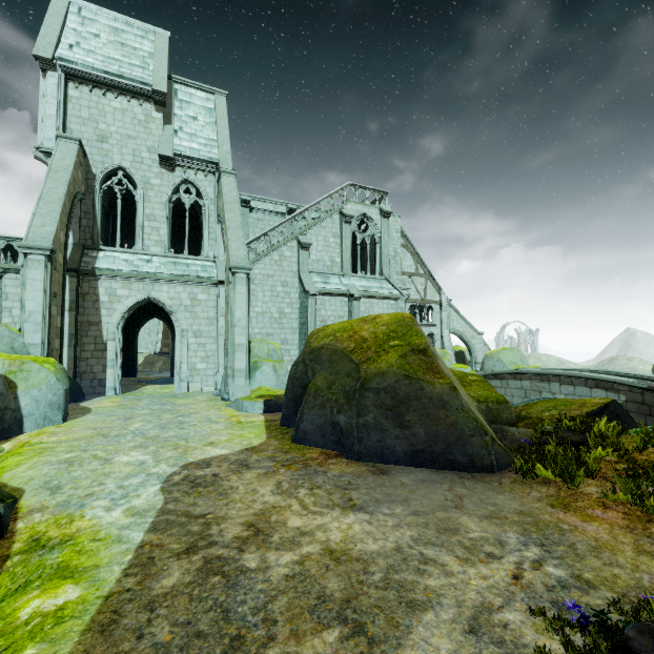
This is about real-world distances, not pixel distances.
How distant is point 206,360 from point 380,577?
16.0 metres

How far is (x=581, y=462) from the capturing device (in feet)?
18.0

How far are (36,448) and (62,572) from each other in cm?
571

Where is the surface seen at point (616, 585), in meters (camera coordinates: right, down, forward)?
(2.74, 2.44, 3.17)

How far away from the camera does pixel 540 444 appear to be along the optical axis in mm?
6717

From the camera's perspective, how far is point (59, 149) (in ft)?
47.8

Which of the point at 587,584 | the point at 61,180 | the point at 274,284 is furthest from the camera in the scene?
the point at 274,284

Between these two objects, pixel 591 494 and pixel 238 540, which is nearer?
pixel 238 540

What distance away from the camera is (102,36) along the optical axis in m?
17.9

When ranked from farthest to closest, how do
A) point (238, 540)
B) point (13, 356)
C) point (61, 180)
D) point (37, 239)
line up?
point (61, 180)
point (37, 239)
point (13, 356)
point (238, 540)

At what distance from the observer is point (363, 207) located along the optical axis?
2402 cm

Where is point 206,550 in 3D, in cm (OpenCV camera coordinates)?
(-137, 254, 381)

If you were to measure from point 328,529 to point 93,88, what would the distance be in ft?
73.5

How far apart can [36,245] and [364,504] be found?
13.4 meters

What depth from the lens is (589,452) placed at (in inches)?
236

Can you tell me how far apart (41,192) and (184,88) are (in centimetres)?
1244

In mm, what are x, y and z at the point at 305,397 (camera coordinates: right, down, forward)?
(-527, 1754, 8281)

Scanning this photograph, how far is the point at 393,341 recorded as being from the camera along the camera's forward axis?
884cm

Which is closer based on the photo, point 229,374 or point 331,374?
point 331,374

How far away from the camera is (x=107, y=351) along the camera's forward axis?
1580 cm

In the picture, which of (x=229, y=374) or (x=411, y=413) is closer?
(x=411, y=413)

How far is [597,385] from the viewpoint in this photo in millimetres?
16650

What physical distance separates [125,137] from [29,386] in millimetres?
13961
